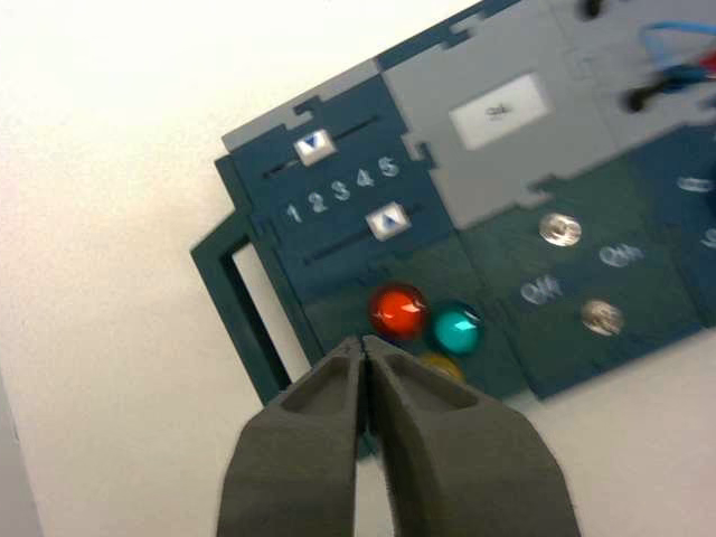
dist the point at column 426, row 258 to the top slider located at column 314, row 147 (cm)	9
the top slider located at column 314, row 147 distance to camera (cm)	27
front-most of the point at column 710, row 433, the point at column 487, row 90	point at column 487, row 90
3D distance between the point at column 412, row 254 and the point at column 710, row 433 (cm)	27
depth to the point at column 393, row 83 (cm)	27
